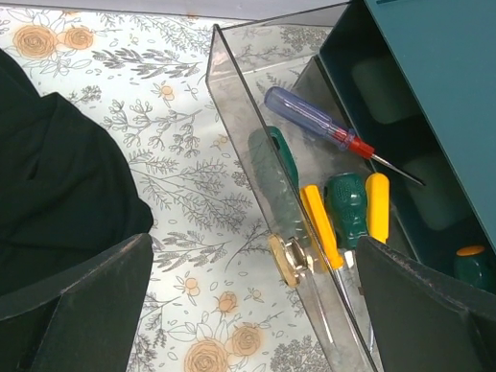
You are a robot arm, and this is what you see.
Horizontal side of the teal box located at (447, 66) where the fingertips appear: left
Sliding the cloth located at (48, 197) over to the teal box located at (447, 66) would move it in the image in this vertical direction: up.
Horizontally in the image, the cloth located at (48, 197) is, relative to the teal box located at (447, 66), to the left.
